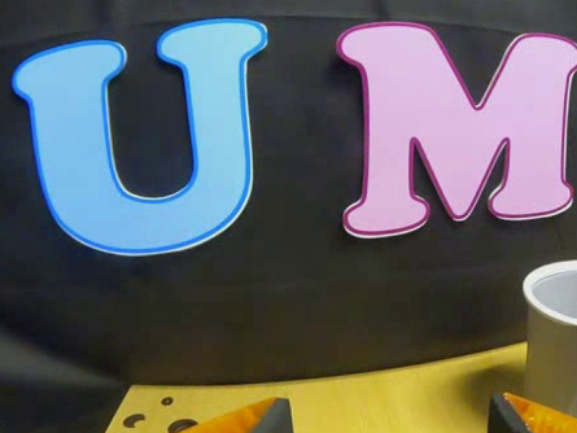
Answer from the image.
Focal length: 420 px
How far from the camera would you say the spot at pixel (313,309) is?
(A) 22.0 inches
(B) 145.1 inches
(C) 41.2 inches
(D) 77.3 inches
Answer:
(A) 22.0 inches
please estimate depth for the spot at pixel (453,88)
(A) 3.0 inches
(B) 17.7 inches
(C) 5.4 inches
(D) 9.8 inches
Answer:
(B) 17.7 inches
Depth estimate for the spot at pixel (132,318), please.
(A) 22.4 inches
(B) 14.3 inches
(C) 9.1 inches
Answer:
(A) 22.4 inches
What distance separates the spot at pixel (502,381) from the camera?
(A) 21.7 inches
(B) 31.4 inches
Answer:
(A) 21.7 inches
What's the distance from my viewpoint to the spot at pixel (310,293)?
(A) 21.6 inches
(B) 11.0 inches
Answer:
(A) 21.6 inches
